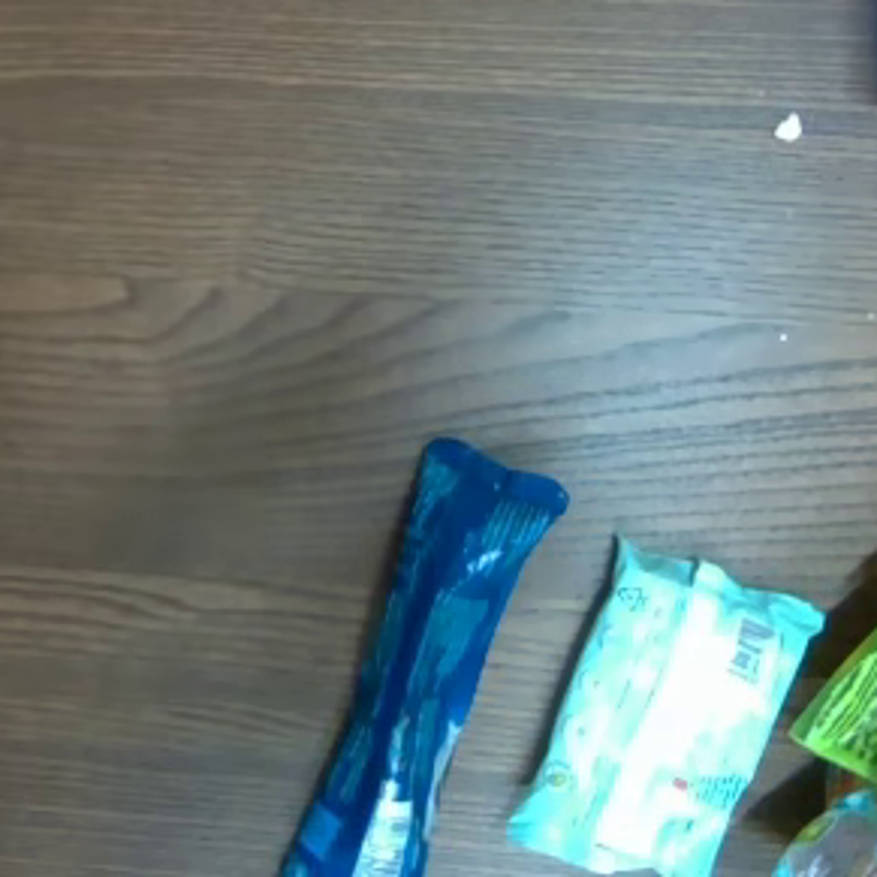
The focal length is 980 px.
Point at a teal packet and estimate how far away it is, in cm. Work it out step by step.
Position in the image: (676, 709)
Edges: (565, 685), (762, 761)
Apparent span = sqrt((762 - 565)^2 + (761 - 685)^2) = 211 px
True span: about 7.9 cm
Distance from the camera = focal length * true span / apparent span = 980 * 7.9 / 211 = 36.7 cm
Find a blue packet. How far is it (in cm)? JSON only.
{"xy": [435, 670], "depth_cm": 37.5}
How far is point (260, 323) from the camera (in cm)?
41.6
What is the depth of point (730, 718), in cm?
37.0
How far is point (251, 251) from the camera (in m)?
0.42
